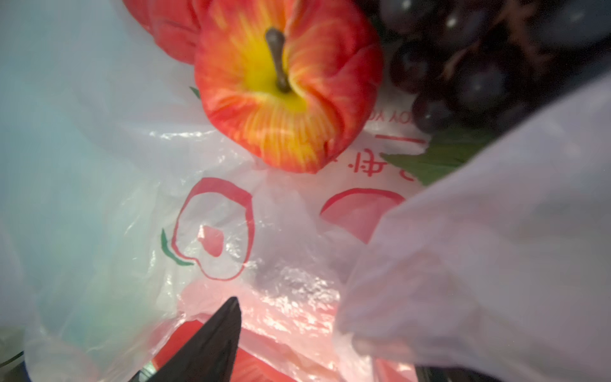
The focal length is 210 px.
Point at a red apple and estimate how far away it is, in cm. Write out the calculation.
Location: (291, 105)
Edges: (198, 86), (378, 86)
Apparent size = 378 − 198 = 180 px
Physical size ≈ 6.1 cm
Depth = focal length × physical size ÷ apparent size = 210 × 6.1 ÷ 180 = 7.1 cm
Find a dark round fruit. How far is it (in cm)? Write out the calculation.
Location: (417, 67)
Edges: (396, 52), (428, 81)
Apparent size = √((428 − 396)² + (81 − 52)²) = 43 px
Physical size ≈ 1.6 cm
Depth = focal length × physical size ÷ apparent size = 210 × 1.6 ÷ 43 = 7.8 cm
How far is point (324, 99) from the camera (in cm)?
6.4
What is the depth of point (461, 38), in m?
0.064
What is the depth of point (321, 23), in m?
0.060
